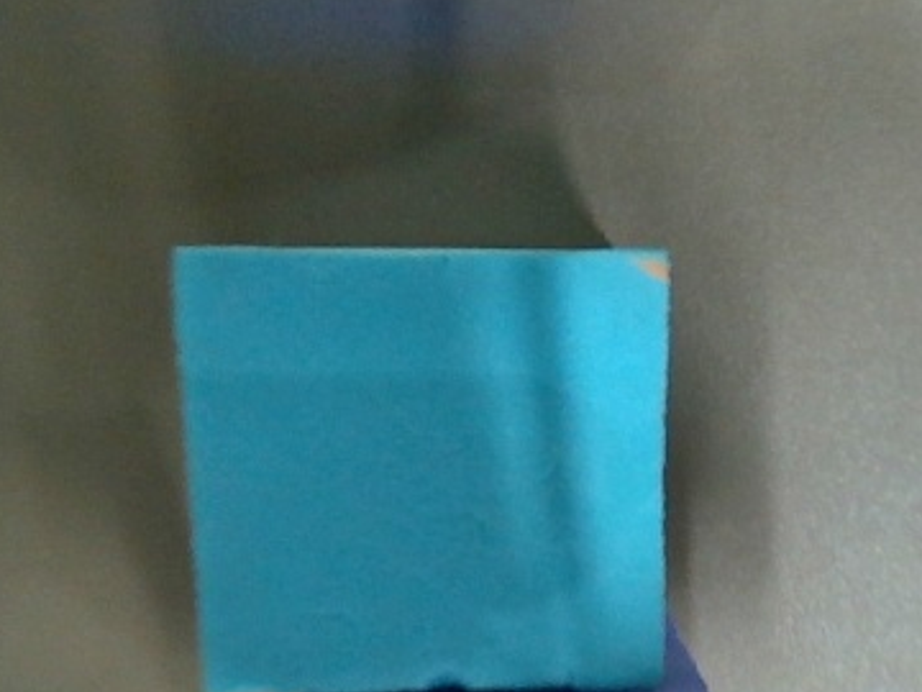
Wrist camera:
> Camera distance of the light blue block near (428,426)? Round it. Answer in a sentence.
Relative to the camera, the light blue block near (428,426) sits at a depth of 5 in.
